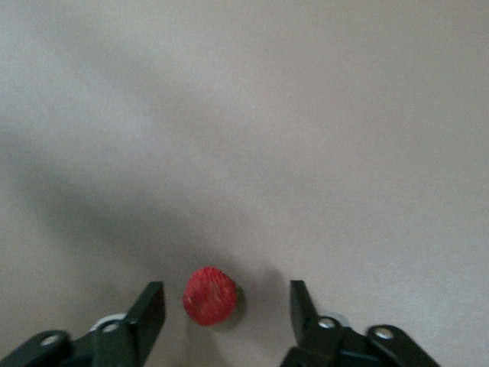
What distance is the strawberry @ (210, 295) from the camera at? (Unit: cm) Roughly 16.6 cm.
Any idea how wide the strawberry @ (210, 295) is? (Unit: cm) Roughly 3.2 cm.
